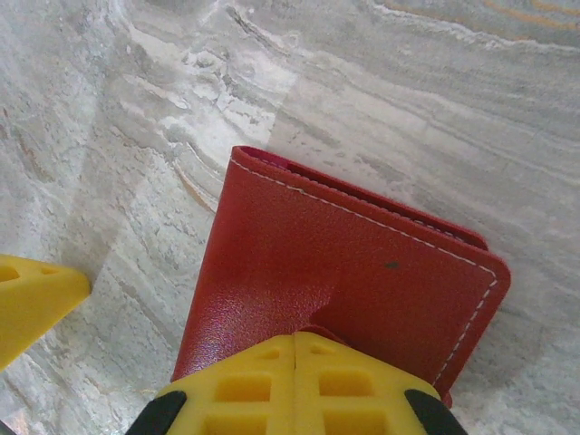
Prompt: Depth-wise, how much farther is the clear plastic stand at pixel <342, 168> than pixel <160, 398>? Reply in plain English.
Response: The camera can't see the clear plastic stand from here.

Prompt: What depth would a depth sensor at the camera report for the red card holder at pixel <344, 263>? Reply in plain English.
Response: The depth is 8.7 centimetres.

Prompt: Which one is deeper in the image, pixel <42, 383> or pixel <555, 102>? Reply in plain English.
Response: Pixel <42, 383>, it's more distant.

Prompt: Range to pixel <275, 317>? Reply in plain English.
Response: That's 9.8 centimetres.

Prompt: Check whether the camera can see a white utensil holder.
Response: no

